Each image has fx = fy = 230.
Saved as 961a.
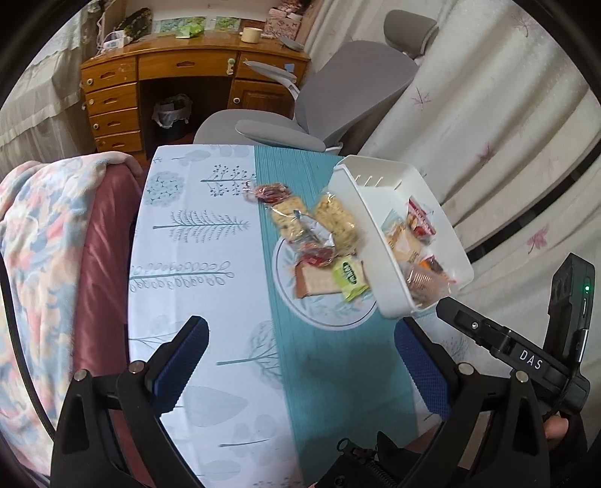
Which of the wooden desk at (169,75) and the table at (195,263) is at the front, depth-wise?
The table.
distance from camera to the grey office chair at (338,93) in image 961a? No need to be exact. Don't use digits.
Sixty-two centimetres.
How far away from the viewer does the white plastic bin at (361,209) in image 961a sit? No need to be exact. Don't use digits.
Thirty-eight centimetres.
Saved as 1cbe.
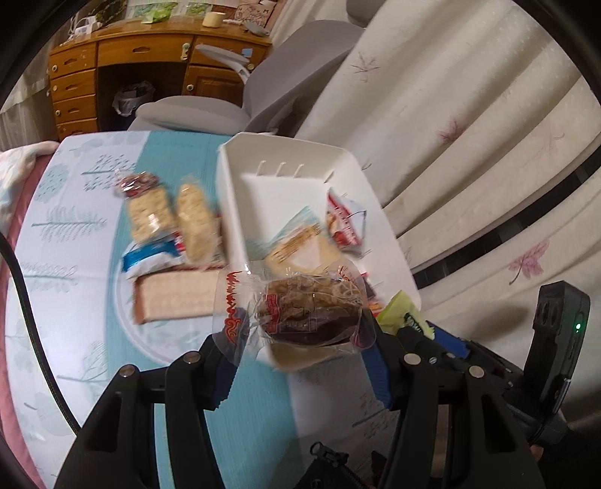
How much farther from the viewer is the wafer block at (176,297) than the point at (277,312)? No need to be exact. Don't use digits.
Fifteen centimetres.
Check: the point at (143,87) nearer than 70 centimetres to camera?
No.
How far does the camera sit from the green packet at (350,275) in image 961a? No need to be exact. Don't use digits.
Thirty-six centimetres.
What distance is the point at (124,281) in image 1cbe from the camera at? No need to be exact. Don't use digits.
Twenty-three centimetres.
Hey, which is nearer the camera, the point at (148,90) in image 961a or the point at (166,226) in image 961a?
The point at (166,226) in image 961a.
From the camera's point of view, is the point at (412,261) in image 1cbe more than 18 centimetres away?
Yes.
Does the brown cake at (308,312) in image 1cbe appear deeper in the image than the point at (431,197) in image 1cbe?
No.
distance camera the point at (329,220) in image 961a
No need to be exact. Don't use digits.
Thirty-eight centimetres.
